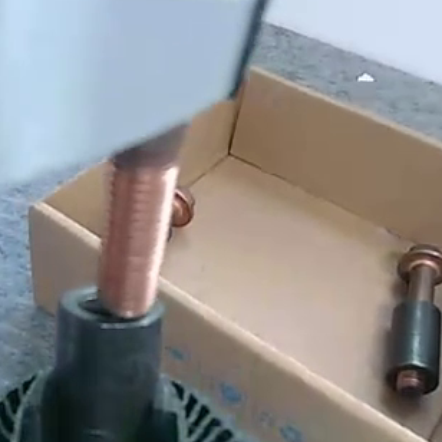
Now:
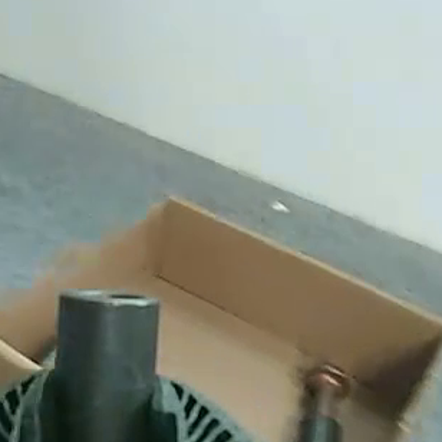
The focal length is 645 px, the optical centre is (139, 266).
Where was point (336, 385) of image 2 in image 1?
[436, 268]
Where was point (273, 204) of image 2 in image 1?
[364, 76]
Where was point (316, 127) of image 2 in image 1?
out of view
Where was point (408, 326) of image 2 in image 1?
out of view
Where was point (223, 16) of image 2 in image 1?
out of view
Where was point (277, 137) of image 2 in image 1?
out of view
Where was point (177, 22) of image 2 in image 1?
out of view
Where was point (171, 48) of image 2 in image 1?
out of view
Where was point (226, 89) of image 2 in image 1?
out of view
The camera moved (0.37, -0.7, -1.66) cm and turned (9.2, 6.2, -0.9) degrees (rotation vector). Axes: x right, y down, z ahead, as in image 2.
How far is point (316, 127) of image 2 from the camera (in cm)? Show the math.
Same point in image 1: out of view, so can't triangulate
Depth ≈ 46.5 cm
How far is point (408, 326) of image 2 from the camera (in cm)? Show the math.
Same point in image 1: out of view, so can't triangulate
Depth ≈ 30.0 cm
